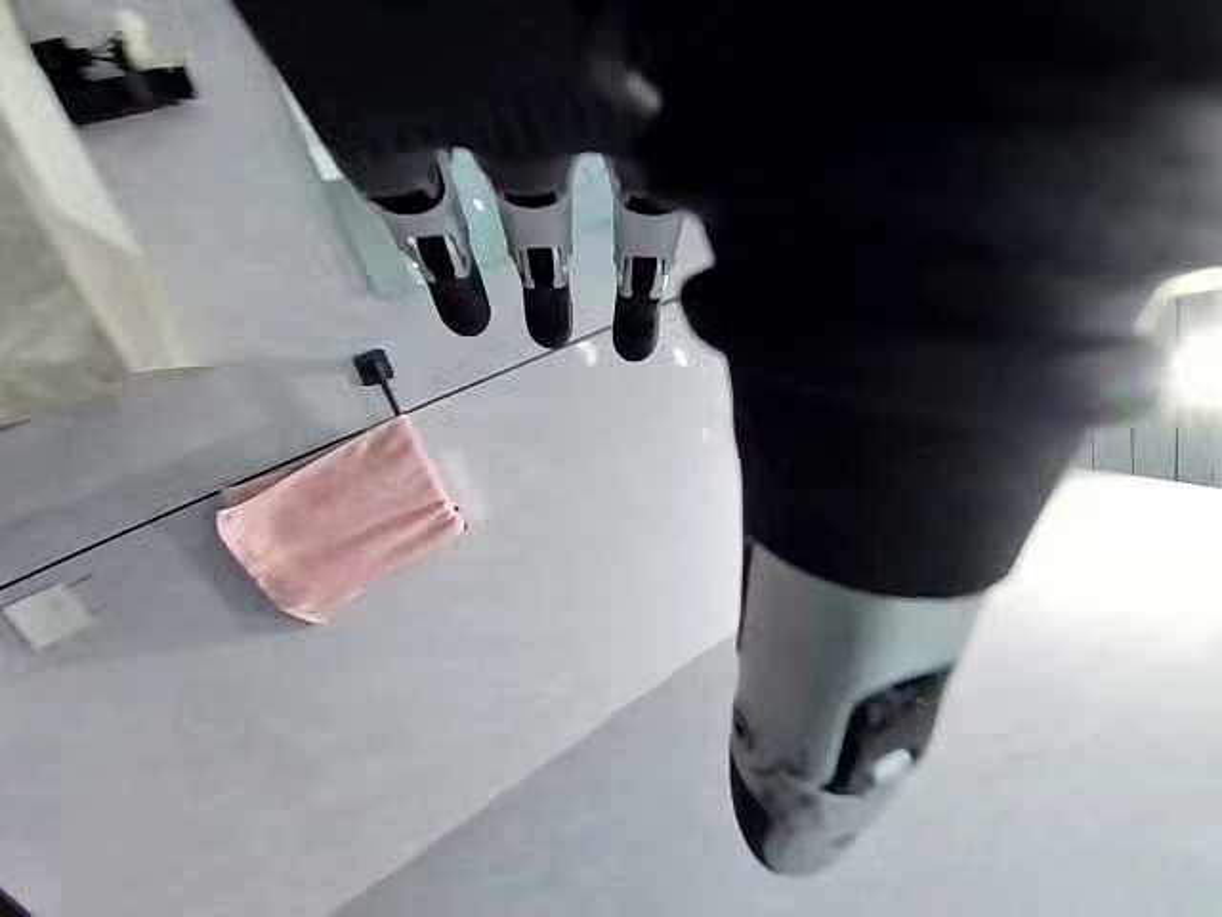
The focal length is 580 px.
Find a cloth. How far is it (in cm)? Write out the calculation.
Position in the image: (384, 486)
Edge pixels: (309, 465), (369, 582)
Size in pixels = sqrt((369 - 309)^2 + (582 - 465)^2) = 131 px
True size ≈ 17.7 cm
Distance from the camera = focal length * true size / size in pixels = 580 * 17.7 / 131 = 78.4 cm
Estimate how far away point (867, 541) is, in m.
0.067
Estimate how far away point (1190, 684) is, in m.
0.840
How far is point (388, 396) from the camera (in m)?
0.748
